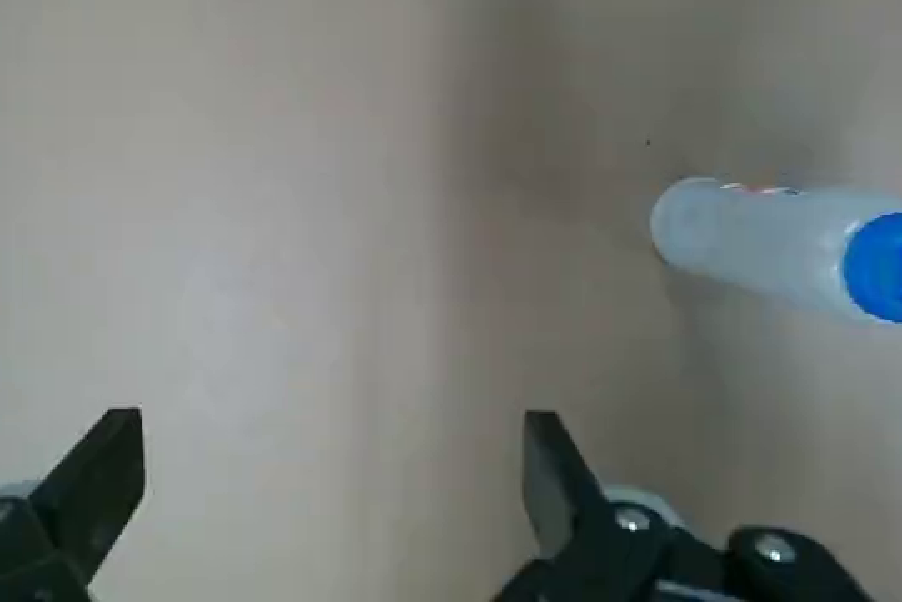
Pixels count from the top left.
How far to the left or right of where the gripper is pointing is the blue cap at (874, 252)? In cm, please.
Right: 29.7 cm.
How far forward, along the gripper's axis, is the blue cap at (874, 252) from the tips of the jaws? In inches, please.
Approximately 8.8 in.
